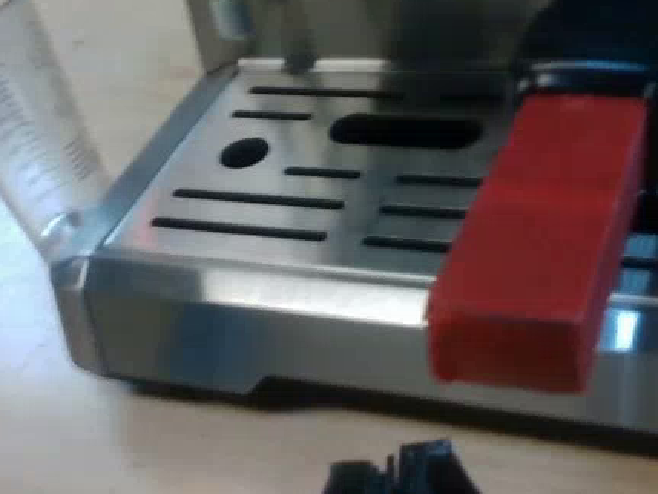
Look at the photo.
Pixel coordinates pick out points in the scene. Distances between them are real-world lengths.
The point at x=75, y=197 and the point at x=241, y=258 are 12.7cm apart.
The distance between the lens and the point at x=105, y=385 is 35.4cm.
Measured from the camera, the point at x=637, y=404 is 24.9cm away.
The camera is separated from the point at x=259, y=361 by 30.0cm.
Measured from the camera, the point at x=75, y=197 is 39.8cm away.
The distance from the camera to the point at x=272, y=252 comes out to 29.9cm.
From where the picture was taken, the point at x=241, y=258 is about 30.0cm away.
